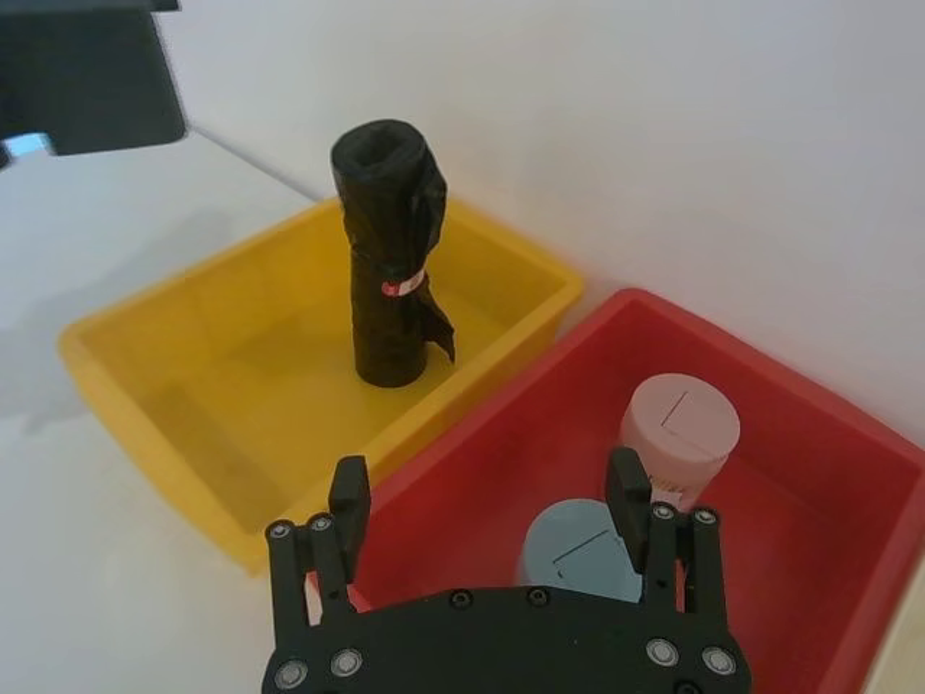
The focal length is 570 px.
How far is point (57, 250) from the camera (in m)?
0.443
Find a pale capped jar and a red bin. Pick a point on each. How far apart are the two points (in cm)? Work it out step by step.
Pale capped jar: pixel (680, 427), depth: about 25.3 cm
Red bin: pixel (811, 433), depth: about 29.1 cm
Gap in the image plane: about 8.3 cm
Depth gap = 29.1 - 25.3 = 3.8 cm
Total distance = sqrt(gap in the image plane^2 + depth gap^2) = sqrt(8.3^2 + 3.8^2) = 9.1 cm
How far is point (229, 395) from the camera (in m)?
0.354
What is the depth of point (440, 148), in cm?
39.1
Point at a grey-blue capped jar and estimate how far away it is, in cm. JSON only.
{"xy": [578, 550], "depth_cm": 21.1}
